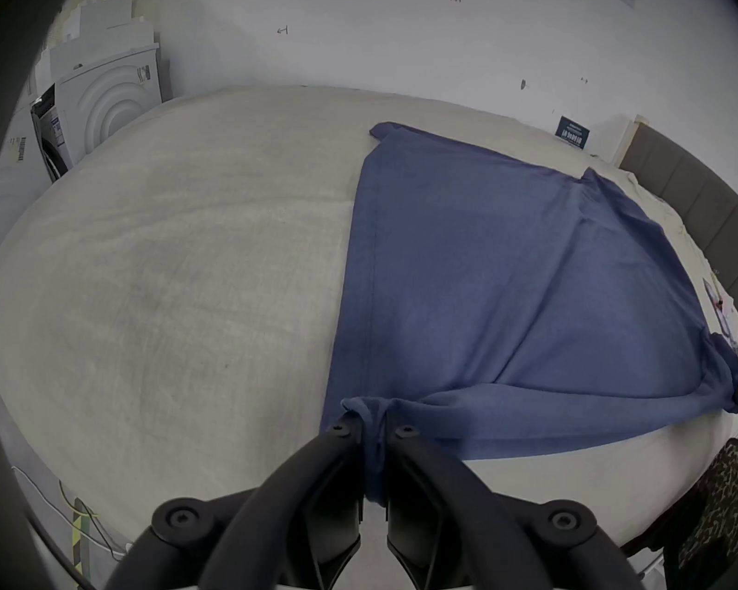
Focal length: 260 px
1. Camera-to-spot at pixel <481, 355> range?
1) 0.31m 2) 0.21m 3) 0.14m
3) 0.14m
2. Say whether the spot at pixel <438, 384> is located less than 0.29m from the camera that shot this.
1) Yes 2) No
1) Yes
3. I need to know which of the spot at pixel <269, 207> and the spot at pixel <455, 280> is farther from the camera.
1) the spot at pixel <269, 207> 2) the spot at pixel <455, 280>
1) the spot at pixel <269, 207>
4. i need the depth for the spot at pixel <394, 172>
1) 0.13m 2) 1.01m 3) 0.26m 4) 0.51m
3) 0.26m
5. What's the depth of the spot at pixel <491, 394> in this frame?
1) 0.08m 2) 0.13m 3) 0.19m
2) 0.13m
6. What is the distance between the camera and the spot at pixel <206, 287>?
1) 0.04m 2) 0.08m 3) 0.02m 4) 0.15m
4) 0.15m
